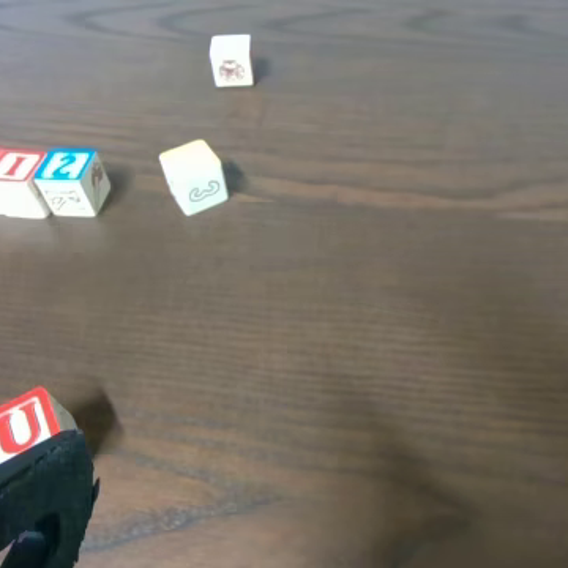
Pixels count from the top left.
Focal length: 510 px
Ignoring left-right and up-down, how far ahead of the fingers along the tool axis is the pale block at (x=73, y=182)?
(A) 14.3 inches
(B) 8.9 inches
(C) 5.6 inches
(D) 3.5 inches

(B)

Ignoring left-right and up-down, how far ahead of the fingers along the tool axis is the white block at (x=231, y=46)?
(A) 99.2 inches
(B) 27.6 inches
(C) 52.3 inches
(D) 14.5 inches

(D)

Quick one: is the pale block at (x=73, y=182) leftward of the tool tip?
(A) Yes
(B) No

(A)

Is the white block at (x=231, y=46) sitting left or right of the fingertips?
(A) right
(B) left

(B)

